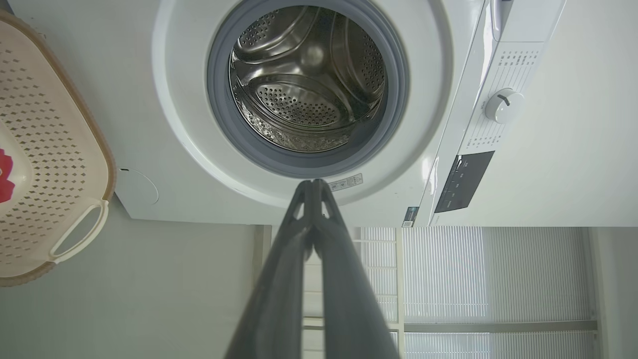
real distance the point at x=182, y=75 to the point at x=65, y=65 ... 19.8 cm
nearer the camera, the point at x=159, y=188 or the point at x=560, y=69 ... the point at x=560, y=69
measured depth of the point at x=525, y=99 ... 41.5 cm
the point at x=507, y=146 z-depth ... 47.6 cm
